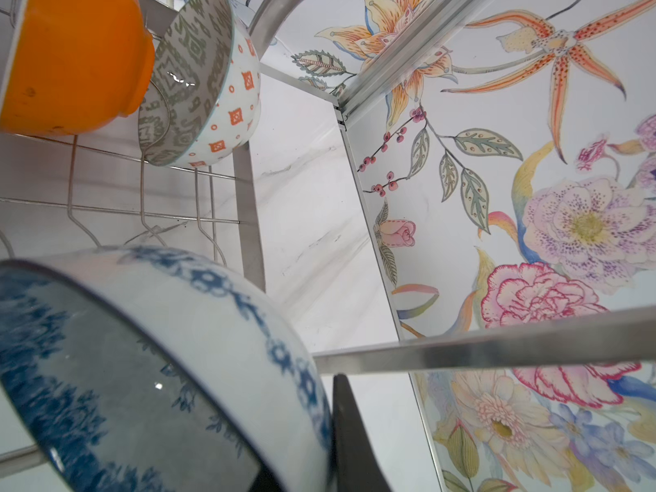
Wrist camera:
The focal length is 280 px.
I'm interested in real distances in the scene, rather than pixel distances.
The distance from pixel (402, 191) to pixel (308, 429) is 0.452 meters.
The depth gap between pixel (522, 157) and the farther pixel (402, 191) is 0.121 meters.
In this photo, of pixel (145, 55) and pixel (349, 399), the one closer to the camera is pixel (349, 399).
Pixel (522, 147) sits 0.355 meters from the camera.
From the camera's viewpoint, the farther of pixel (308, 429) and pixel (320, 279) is pixel (320, 279).
